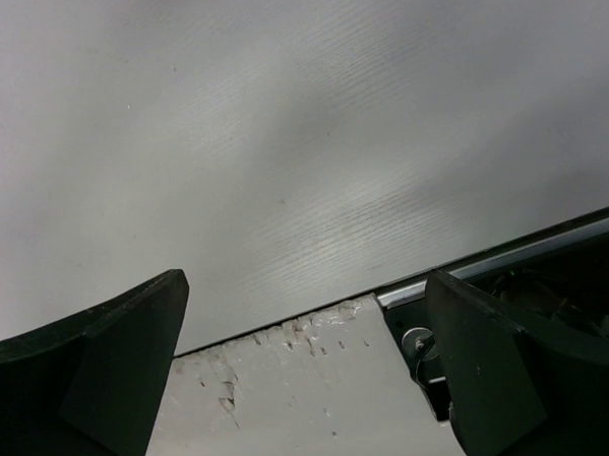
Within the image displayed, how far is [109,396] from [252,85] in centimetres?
24.4

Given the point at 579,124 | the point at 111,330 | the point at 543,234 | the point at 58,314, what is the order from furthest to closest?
1. the point at 58,314
2. the point at 543,234
3. the point at 579,124
4. the point at 111,330

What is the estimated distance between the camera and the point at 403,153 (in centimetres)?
27.6

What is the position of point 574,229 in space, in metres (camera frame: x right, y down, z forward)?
(0.180, 0.001, 0.264)

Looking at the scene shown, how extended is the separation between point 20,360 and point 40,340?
1.6 centimetres

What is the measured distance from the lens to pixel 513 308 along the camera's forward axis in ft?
0.333

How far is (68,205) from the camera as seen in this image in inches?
14.60

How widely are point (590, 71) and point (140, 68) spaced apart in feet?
1.011

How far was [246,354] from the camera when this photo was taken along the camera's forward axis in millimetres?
367

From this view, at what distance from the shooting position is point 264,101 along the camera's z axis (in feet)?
0.955

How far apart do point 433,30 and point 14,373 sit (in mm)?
269

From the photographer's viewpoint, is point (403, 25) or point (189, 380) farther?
point (189, 380)

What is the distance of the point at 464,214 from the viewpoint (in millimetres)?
278

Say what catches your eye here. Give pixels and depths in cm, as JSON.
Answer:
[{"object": "desk", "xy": [287, 133], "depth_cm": 29.4}, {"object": "scuffed ledge", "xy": [317, 387], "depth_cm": 35.6}]

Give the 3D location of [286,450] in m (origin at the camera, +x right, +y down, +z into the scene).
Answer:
(-0.018, 0.217, 0.390)

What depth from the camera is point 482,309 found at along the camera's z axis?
0.328ft

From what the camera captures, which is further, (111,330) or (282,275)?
(282,275)

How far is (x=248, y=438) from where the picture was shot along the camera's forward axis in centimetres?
39.9
